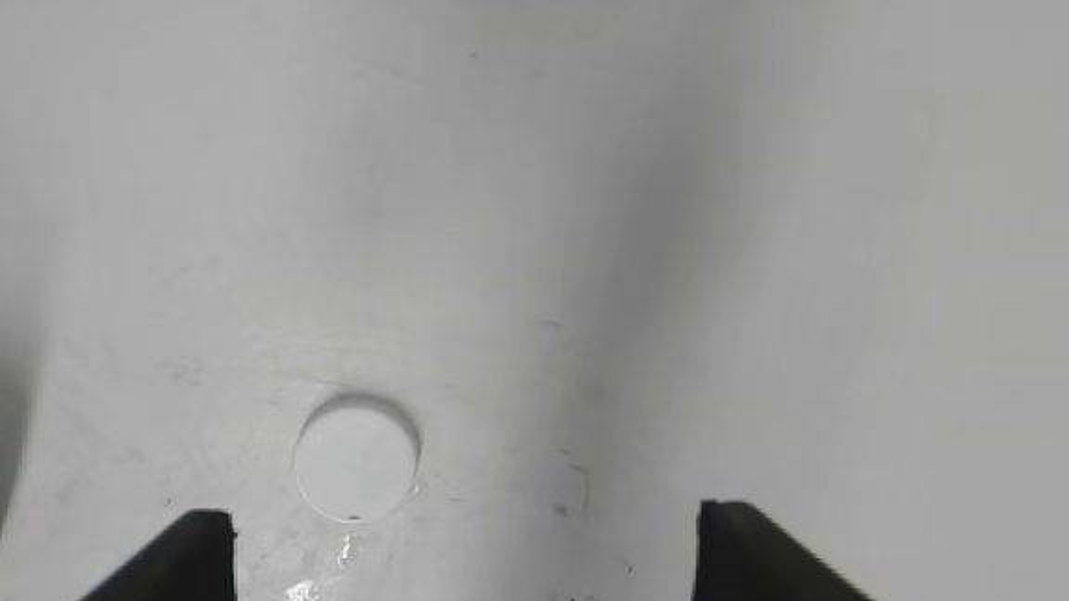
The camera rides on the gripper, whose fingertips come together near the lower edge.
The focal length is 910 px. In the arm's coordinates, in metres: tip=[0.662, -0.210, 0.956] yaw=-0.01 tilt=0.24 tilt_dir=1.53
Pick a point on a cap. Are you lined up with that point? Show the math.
Cap: pixel (359, 460)
Where the gripper would land: (457, 358)
Error right in the image ≈ -0.033 m
Error up in the image ≈ -0.033 m
Image right, in the arm's axes = (cos(yaw), sin(yaw)) = (cos(-0.01), sin(-0.01)) = (1.000, -0.010)
Image up, in the arm's axes = (-sin(yaw), cos(yaw)) = (0.010, 1.000)
Move = error right × image right + error up × image up = -0.033 × (1.000, -0.010) + (-0.033) × (0.010, 1.000) = (-0.033, -0.033) m
Goal = tip + move = (0.662, -0.210) + (-0.033, -0.033) = (0.629, -0.243) m
Length of the move = √((-0.033)² + (-0.033)²) = 0.047 m
Lined up (within 0.02 m)? 0.047 ≥ 0.02, so no
